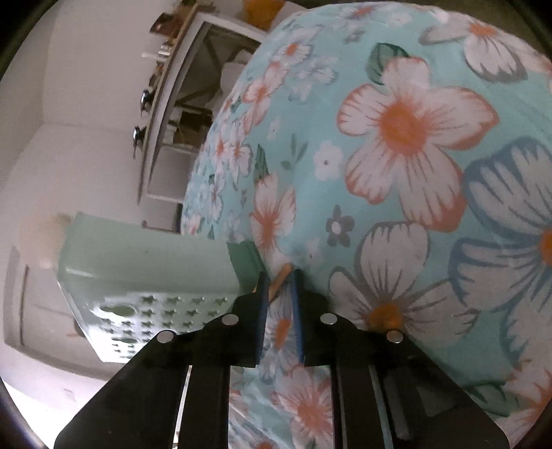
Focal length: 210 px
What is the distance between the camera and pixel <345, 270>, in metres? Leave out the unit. 0.084
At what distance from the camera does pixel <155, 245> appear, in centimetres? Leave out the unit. 12.0
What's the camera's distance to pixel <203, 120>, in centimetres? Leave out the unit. 167.4
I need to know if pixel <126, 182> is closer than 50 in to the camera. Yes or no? no
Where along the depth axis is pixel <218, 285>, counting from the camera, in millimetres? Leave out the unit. 126
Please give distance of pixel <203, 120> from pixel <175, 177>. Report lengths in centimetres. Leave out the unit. 67.5
